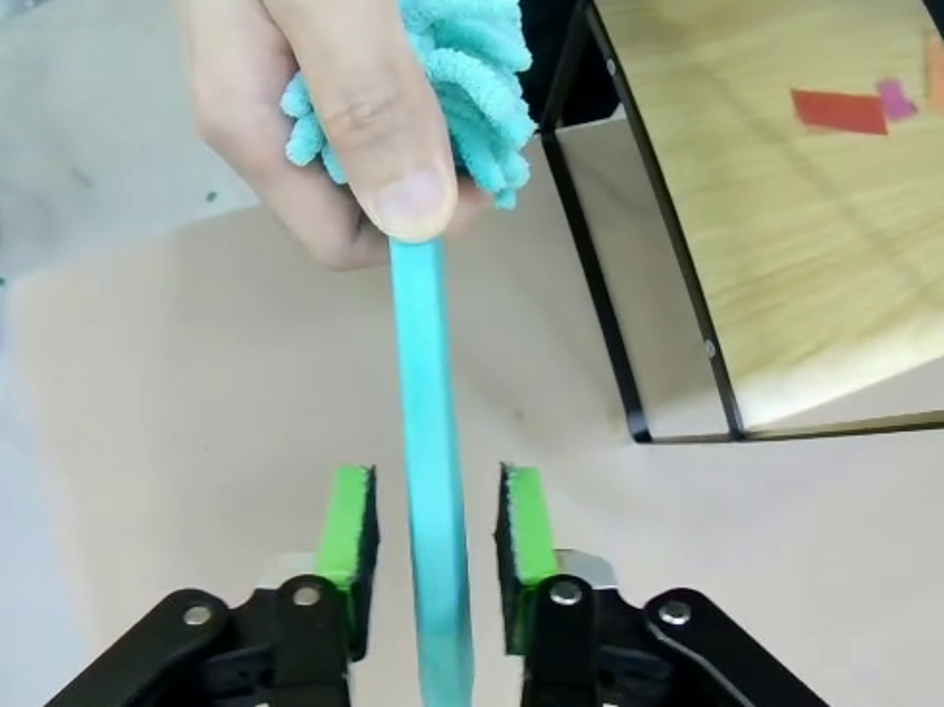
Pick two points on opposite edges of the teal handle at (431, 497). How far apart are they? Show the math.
Actual span ≈ 1.0 cm
Endpoints: (409, 499), (462, 495)
Span in the image = √((462 − 409)² + (499 − 495)²) = 53 px
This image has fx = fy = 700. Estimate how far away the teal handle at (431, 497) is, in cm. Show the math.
Depth = focal length × actual span ÷ span in the image = 700 × 1.0 ÷ 53 = 13.2 cm
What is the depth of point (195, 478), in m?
0.410
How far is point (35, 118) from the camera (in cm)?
147.0
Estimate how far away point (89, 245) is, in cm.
138.8
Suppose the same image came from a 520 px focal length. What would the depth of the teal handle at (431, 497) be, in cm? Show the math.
Depth = focal length × actual span ÷ span in the image = 520 × 1.0 ÷ 53 = 9.8 cm
